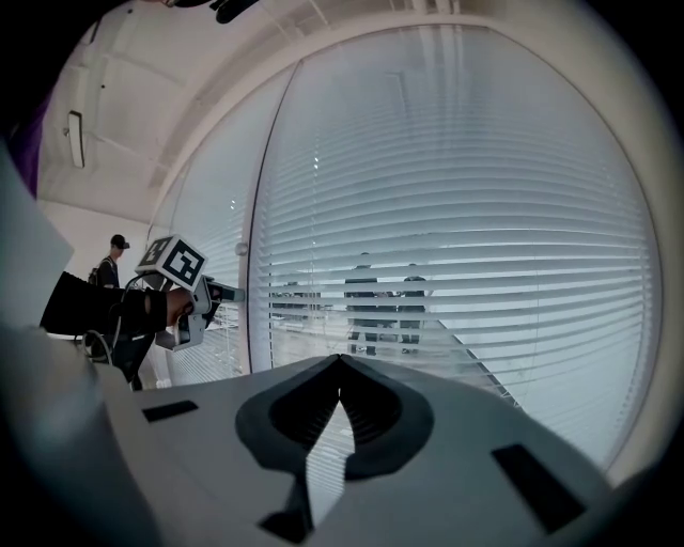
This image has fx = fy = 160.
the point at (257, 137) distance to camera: 45 centimetres
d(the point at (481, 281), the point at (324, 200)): 30 centimetres
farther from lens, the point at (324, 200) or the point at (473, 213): the point at (324, 200)
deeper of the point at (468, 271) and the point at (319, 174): the point at (319, 174)
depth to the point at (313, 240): 30 centimetres
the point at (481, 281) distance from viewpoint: 18 centimetres
